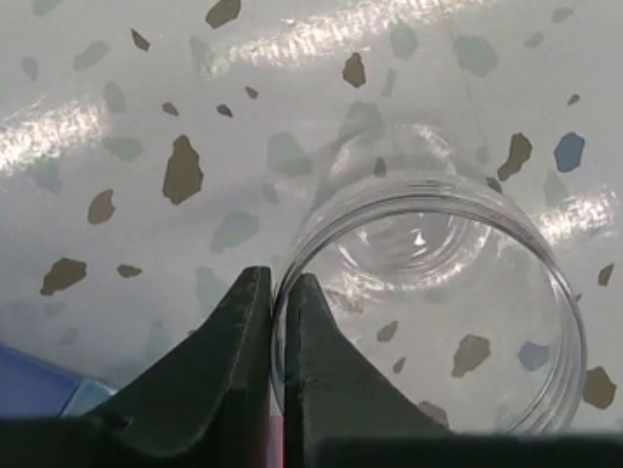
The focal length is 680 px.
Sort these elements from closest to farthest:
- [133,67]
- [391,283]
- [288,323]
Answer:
[288,323] → [133,67] → [391,283]

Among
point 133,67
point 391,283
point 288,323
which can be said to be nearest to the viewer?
point 288,323

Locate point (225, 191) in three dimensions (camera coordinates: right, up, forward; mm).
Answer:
(-32, 16, 253)

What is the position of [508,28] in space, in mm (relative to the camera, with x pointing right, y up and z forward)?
(75, 78, 250)

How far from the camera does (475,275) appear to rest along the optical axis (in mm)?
270

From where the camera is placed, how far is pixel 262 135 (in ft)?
0.821

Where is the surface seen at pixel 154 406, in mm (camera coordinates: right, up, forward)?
(-18, -20, 80)

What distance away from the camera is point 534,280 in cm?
27.2

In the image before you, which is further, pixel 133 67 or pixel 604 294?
pixel 604 294

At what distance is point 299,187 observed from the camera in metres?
0.255

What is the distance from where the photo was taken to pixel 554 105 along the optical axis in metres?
0.258

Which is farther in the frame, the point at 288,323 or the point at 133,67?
the point at 133,67

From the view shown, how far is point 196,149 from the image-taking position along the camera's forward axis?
9.80 inches

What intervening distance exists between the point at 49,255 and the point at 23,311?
2.3 centimetres

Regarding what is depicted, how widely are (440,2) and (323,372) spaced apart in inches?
7.48

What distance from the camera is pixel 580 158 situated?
0.263 m

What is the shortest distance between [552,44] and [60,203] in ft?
0.635

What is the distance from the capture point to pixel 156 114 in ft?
0.804

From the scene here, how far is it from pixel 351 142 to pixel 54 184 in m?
0.110

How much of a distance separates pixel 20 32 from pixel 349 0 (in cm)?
11.8

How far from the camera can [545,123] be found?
25.9 centimetres

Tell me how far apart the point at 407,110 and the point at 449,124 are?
1.7cm
